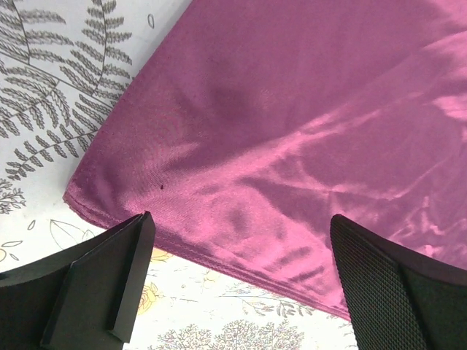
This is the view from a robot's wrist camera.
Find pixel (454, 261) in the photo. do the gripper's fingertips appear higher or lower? Higher.
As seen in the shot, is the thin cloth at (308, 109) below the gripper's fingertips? No.
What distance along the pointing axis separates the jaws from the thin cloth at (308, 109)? 6.7 cm.
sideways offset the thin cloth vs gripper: 3.9 cm right.
